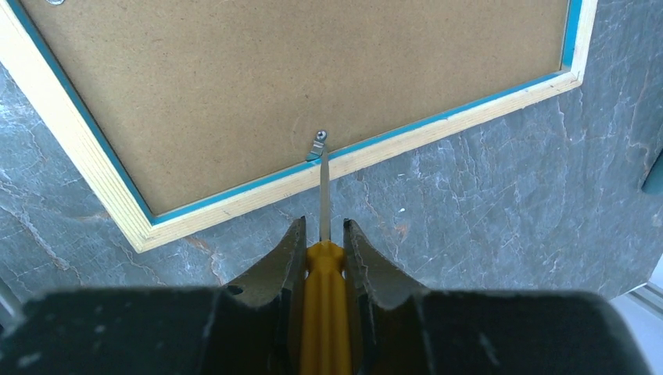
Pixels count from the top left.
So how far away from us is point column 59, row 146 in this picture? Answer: That's 176 millimeters.
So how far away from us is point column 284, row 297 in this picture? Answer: That's 67 millimeters.
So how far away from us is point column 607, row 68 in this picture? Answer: That's 285 millimeters.
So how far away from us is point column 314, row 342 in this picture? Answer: That's 89 millimeters.
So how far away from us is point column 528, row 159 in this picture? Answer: That's 303 millimeters.
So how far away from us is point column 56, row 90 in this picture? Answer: That's 149 millimeters.
